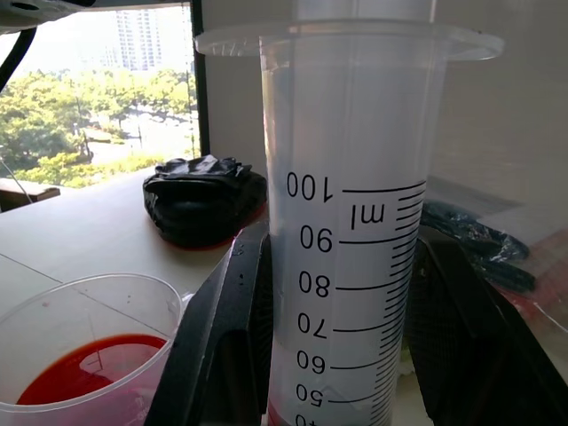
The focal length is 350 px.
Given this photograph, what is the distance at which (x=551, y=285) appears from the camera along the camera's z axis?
33.3 centimetres

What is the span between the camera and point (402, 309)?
7.7cm

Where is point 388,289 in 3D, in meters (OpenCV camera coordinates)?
(0.022, 0.016, 0.071)

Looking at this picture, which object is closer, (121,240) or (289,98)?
(289,98)

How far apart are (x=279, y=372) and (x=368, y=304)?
0.096 ft

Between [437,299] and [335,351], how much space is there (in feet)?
0.079

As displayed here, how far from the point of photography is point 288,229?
70 mm

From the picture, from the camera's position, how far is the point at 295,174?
0.065 m

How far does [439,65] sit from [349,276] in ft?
0.137

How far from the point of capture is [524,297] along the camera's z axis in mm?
329

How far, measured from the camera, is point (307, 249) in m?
0.068

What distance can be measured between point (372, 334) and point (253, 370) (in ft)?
0.090

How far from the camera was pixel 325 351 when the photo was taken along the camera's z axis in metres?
0.076

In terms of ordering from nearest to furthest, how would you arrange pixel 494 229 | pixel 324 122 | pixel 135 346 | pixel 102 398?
pixel 324 122, pixel 102 398, pixel 135 346, pixel 494 229

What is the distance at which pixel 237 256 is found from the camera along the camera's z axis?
0.073 metres

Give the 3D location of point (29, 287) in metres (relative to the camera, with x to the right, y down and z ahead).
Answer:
(-0.288, 0.086, 0.400)

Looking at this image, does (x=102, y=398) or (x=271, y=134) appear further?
(x=102, y=398)

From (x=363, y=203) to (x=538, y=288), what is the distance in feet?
1.178

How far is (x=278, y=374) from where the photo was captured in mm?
84

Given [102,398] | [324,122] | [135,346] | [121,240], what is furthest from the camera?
[121,240]

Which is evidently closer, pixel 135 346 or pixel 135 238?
pixel 135 346

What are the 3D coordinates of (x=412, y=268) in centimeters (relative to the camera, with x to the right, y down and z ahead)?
(2.8, 1.2, 7.5)

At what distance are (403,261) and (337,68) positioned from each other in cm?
3.9
